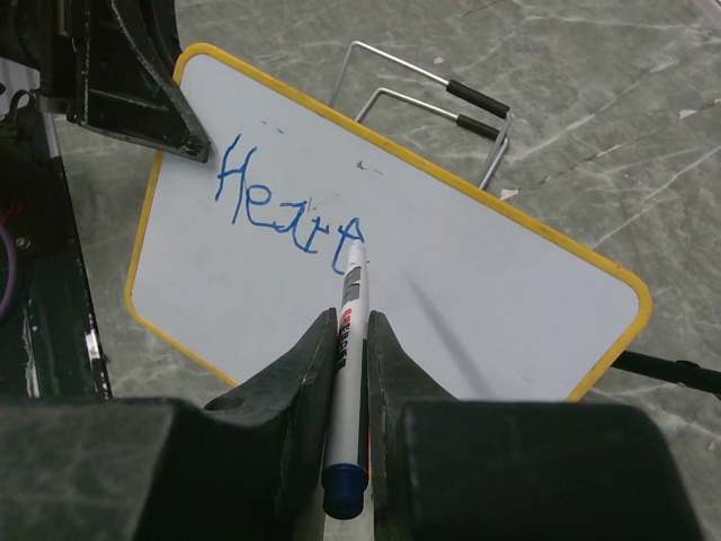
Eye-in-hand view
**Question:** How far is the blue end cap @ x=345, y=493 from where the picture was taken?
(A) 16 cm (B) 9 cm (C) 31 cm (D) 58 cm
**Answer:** B

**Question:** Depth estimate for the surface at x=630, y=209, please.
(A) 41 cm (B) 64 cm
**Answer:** A

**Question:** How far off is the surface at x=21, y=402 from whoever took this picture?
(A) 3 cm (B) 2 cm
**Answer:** A

